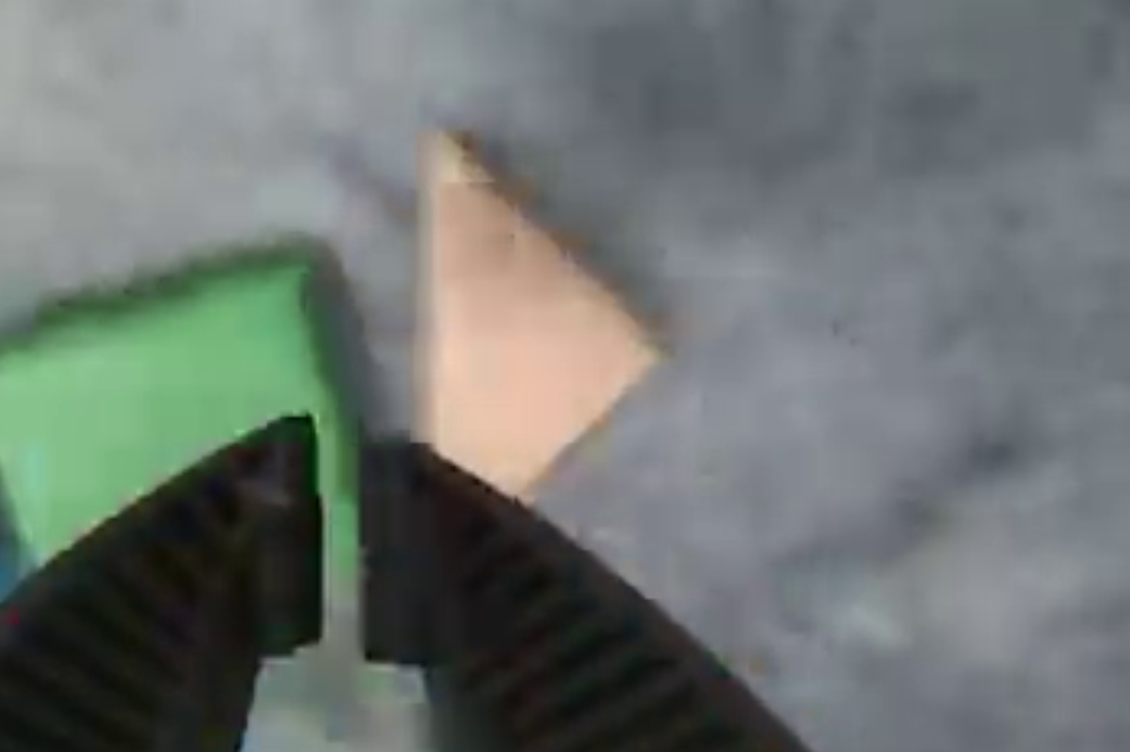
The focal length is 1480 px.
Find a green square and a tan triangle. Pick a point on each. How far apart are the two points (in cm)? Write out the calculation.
Green square: at (148, 395), depth ≈ 15.2 cm
Tan triangle: at (506, 314), depth ≈ 15.4 cm
Offset in the image plane ≈ 3.8 cm
Depth offset = 15.4 − 15.2 = 0.2 cm
Total distance = √(offset in the image plane² + depth offset²) = √(3.8² + 0.2²) = 3.8 cm
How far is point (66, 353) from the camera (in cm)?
15.0
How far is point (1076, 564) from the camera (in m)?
0.17
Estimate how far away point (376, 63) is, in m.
0.15
